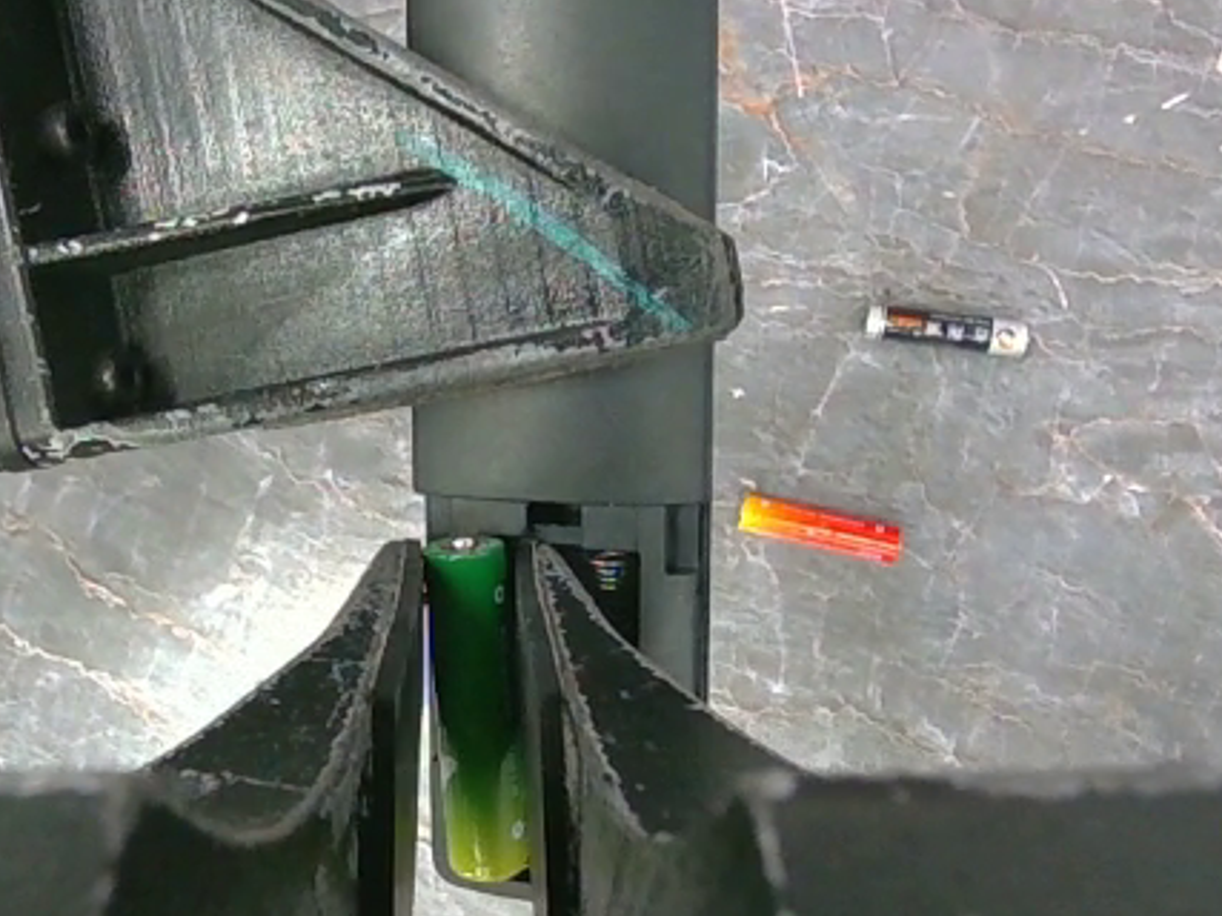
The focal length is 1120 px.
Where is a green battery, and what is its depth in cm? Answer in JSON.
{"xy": [465, 571], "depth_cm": 13.8}
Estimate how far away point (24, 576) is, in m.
0.352
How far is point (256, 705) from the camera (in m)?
0.093
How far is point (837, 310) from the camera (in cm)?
32.0
